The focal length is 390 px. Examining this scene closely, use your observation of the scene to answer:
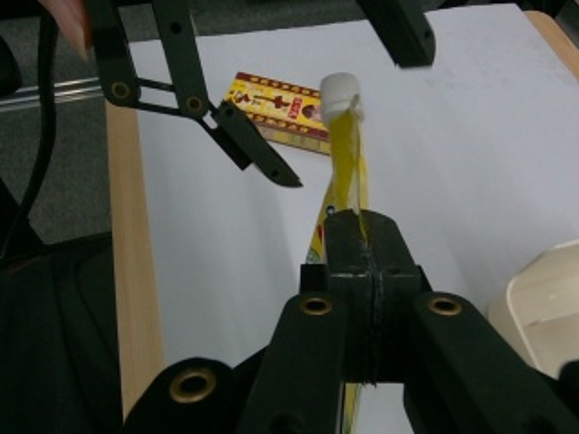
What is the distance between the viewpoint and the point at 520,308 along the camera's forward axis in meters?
0.31

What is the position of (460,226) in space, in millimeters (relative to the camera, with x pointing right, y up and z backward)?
(156, -9, -347)

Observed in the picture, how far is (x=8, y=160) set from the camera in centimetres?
115.6

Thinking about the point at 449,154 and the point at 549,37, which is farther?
the point at 549,37

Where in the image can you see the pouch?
[346, 170]

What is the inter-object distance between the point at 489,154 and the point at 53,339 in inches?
18.50

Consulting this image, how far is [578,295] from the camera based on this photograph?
311mm

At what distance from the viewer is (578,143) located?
1.289ft

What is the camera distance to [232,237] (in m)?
0.34

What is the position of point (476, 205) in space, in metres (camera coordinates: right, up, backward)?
(0.177, 0.011, -0.358)

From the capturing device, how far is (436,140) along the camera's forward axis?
395 millimetres

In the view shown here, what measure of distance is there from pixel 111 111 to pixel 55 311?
0.707 feet

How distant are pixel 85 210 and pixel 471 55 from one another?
99.9cm

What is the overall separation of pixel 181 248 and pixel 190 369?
0.947 feet

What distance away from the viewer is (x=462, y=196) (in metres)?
0.36

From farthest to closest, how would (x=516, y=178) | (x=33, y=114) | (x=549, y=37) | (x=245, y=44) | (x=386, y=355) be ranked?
(x=33, y=114) > (x=549, y=37) > (x=245, y=44) > (x=516, y=178) > (x=386, y=355)

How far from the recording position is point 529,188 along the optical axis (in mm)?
367

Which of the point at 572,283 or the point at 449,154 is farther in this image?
the point at 449,154
